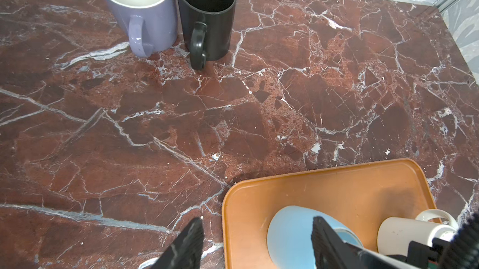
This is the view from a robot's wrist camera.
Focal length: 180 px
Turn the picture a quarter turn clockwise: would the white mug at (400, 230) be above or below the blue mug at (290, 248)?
Below

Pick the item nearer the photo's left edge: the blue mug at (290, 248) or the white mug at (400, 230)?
The blue mug

